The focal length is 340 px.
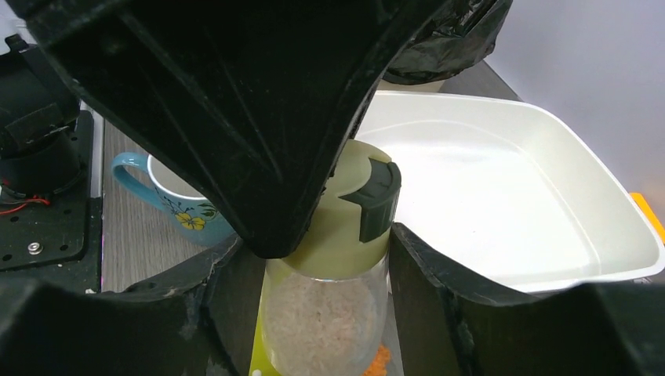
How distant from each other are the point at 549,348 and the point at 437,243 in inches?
14.92

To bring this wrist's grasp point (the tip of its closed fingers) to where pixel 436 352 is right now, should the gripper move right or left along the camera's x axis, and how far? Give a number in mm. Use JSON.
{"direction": "right", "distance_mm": 26}

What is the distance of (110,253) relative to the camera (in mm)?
320

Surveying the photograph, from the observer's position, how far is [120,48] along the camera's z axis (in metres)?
0.059

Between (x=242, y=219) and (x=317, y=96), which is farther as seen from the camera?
(x=242, y=219)

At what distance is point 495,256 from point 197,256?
397mm

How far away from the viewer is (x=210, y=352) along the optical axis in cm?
8.1

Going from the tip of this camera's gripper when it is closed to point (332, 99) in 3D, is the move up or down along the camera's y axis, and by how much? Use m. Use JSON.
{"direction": "up", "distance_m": 0.035}

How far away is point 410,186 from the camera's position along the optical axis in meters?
0.453

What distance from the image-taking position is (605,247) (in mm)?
421

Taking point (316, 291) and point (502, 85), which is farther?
point (502, 85)

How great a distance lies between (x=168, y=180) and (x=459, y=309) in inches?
11.23

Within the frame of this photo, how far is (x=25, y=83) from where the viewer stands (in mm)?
249

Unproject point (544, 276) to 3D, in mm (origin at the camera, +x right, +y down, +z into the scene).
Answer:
(255, 107, 408)

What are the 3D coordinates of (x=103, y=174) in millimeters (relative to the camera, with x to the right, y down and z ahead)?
(-255, -16, 371)

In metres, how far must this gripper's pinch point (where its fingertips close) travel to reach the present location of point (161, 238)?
0.257

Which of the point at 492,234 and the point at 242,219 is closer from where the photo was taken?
the point at 242,219

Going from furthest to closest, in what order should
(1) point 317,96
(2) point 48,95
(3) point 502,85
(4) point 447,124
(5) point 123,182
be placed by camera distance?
(3) point 502,85 > (4) point 447,124 > (5) point 123,182 > (2) point 48,95 > (1) point 317,96

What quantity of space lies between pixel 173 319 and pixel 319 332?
8.3cm

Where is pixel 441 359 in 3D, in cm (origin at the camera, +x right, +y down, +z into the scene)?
(2.3, 3.7, 7.3)

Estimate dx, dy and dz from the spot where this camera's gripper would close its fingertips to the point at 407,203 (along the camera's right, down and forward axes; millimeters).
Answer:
(97, 1, 285)

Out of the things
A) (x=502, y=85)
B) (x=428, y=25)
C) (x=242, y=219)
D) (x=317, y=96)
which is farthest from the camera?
(x=502, y=85)

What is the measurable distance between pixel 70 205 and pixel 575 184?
2.011ft

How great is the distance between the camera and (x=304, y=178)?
84mm

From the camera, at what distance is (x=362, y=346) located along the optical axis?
0.463ft

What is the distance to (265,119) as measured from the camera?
0.241 feet
